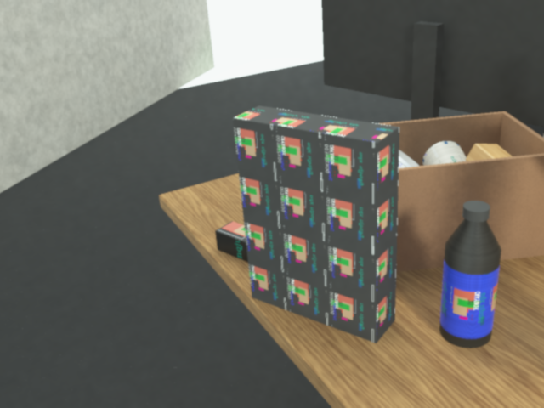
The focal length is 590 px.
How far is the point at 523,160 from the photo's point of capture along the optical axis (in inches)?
33.03

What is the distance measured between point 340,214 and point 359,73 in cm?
76.5

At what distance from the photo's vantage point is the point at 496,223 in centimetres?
88.2

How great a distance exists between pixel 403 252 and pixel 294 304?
19.1 centimetres

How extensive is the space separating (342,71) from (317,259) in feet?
2.565

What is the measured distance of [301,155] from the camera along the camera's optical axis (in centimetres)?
70.8

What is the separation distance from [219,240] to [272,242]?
21.0 centimetres

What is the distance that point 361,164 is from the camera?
0.662 meters

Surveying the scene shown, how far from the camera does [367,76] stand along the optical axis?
1.380 meters

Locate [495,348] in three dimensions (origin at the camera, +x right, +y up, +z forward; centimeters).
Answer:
(28.0, -18.1, 73.8)

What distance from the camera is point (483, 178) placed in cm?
84.7

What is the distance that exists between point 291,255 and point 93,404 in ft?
4.783

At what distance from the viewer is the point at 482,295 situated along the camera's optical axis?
0.705 meters

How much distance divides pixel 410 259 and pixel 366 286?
190 millimetres

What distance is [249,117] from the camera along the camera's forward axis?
74.6cm

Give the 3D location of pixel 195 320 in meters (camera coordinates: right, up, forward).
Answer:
(-0.298, -0.455, 2.333)

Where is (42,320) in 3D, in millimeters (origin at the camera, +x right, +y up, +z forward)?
(-922, -469, 2406)

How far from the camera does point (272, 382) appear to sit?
1992mm
